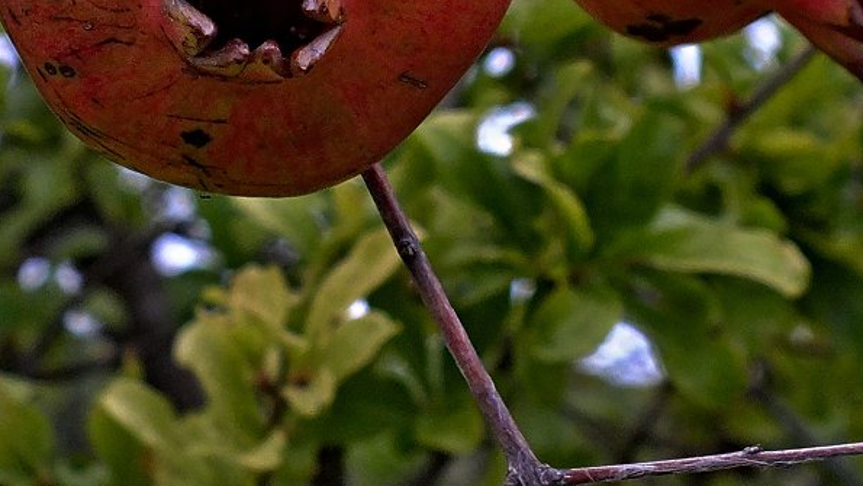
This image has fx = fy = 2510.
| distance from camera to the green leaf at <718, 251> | 57.7cm |
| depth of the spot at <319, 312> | 58.7cm |
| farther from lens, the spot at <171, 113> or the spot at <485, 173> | the spot at <485, 173> |
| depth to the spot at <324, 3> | 38.2cm |
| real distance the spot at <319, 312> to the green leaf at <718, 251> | 9.3cm |
